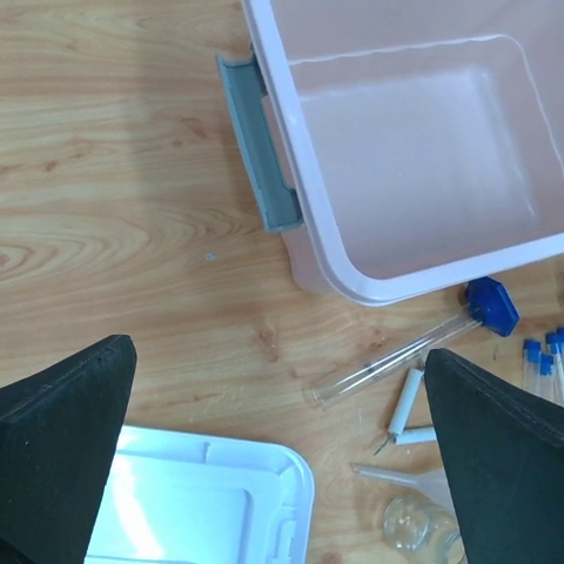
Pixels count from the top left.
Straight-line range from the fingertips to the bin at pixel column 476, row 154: 0.39 m.
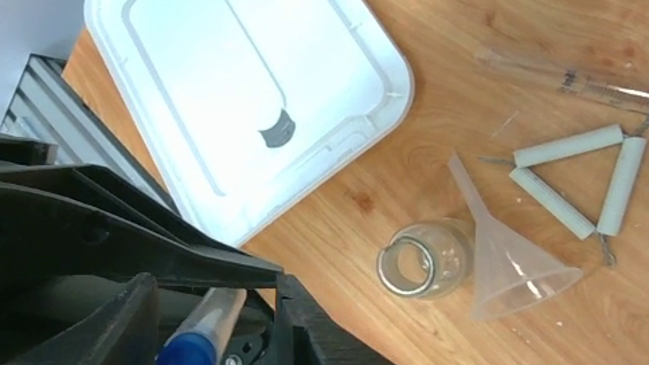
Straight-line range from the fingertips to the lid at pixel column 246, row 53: 0.34 m.
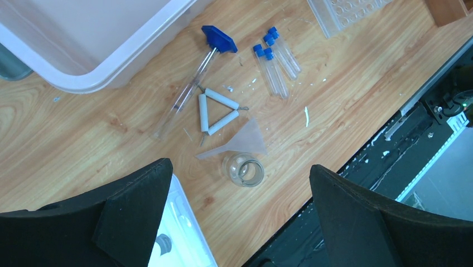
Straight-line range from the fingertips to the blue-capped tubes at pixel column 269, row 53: 0.27 m.
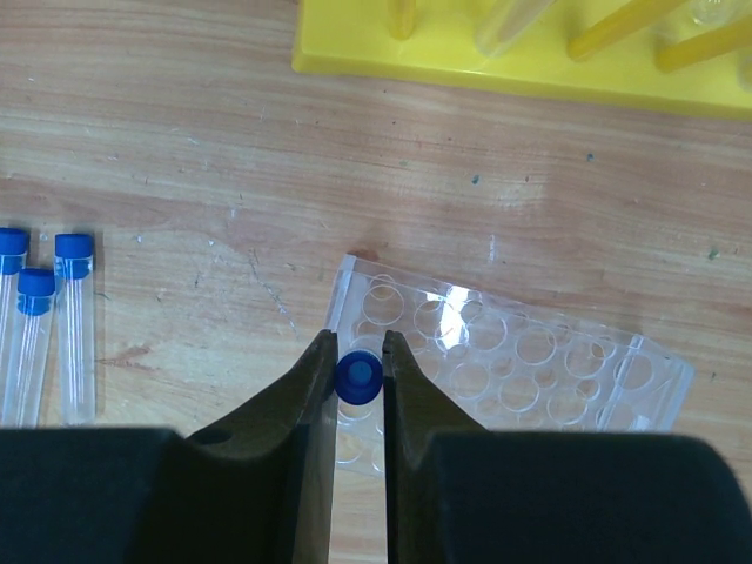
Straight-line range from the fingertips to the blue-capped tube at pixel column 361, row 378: 0.02 m.
